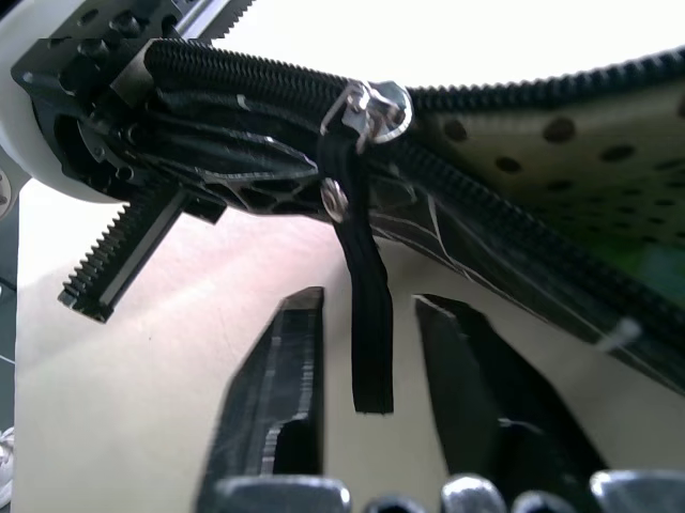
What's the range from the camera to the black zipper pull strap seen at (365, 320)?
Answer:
The black zipper pull strap seen at (365, 320) sits about 8.3 centimeters away.
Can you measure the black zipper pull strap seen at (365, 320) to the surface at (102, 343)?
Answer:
roughly 17.4 centimeters
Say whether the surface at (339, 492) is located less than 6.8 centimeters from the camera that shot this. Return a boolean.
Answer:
true
